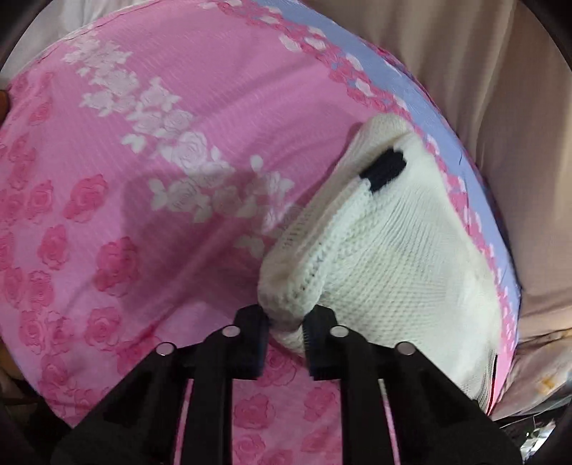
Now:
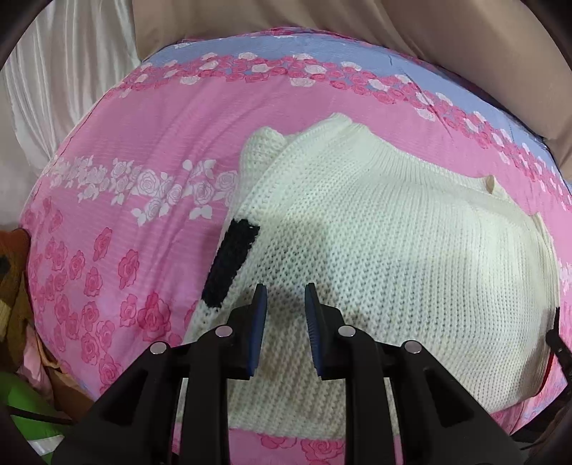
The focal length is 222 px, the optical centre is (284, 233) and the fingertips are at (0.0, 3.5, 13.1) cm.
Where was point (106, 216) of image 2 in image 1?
[106, 154]
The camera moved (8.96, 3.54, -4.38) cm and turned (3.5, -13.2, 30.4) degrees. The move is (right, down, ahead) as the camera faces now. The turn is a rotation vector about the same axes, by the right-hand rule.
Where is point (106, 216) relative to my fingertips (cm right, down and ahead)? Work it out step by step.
In image 1: (106, 154)
Lens distortion: too large to triangulate
Estimated depth: about 18.3 cm
Right of the camera: about -19.4 cm
Down from the camera: about -1.9 cm
From the fingertips = (right, down, depth) - fingertips = (-19.4, -1.9, 18.3) - (0.0, 3.5, 13.1) = (-19.4, -5.4, 5.2) cm
Is that point where the fingertips would close? no
